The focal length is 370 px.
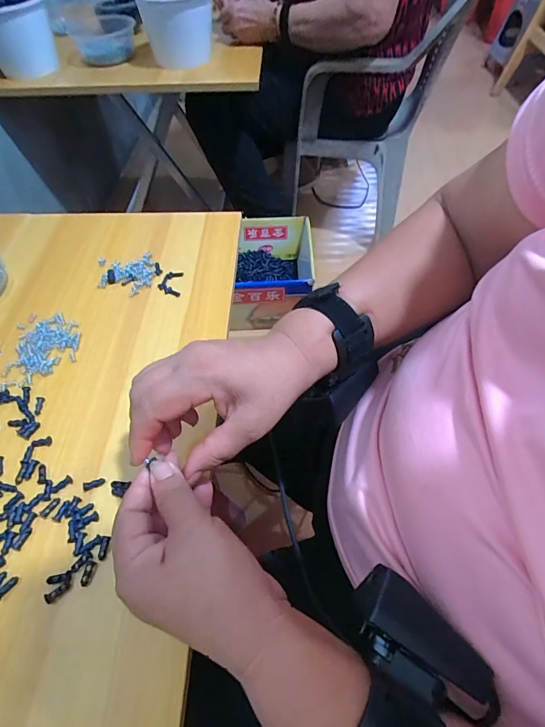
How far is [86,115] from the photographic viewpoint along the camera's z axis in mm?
845

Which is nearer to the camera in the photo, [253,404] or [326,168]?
[253,404]

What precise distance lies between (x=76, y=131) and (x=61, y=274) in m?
0.664

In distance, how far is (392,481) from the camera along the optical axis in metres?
0.240

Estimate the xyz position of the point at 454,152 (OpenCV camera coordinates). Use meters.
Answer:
(0.830, -0.965, 1.806)

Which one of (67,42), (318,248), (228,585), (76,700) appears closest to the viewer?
(228,585)

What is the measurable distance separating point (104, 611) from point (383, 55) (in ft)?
3.522

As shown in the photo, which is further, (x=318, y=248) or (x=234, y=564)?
(x=318, y=248)

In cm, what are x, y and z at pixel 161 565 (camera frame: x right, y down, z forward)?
(-5.9, 10.7, 19.1)

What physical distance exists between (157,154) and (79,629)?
1.129 m

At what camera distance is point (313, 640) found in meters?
0.183

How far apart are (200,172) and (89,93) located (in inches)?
26.71

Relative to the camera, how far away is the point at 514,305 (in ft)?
0.682

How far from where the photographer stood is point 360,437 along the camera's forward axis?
0.997 ft

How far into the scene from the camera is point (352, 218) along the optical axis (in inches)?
54.80

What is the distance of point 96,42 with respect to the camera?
2.470ft

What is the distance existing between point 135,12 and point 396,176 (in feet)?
2.446

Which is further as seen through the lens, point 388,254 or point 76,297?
point 76,297

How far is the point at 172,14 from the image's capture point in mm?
756

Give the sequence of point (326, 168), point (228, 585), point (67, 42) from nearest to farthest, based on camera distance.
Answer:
point (228, 585) → point (67, 42) → point (326, 168)

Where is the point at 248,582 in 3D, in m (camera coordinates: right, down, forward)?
(-0.013, 0.110, 0.183)

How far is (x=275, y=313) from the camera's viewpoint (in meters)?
0.998

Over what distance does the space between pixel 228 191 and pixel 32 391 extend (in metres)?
0.994
